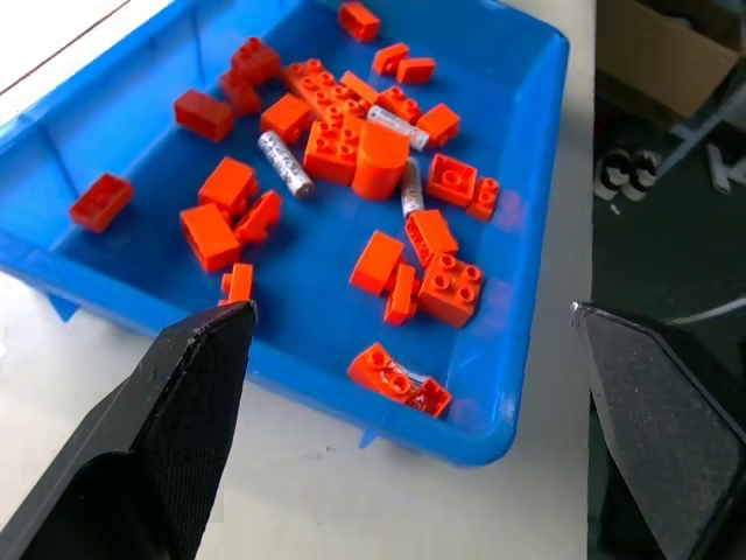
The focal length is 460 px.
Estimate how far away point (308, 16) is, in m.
0.37
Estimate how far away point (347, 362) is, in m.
0.23
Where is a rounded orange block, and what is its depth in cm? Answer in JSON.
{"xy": [385, 148], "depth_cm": 27.1}
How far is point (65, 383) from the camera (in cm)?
19.6
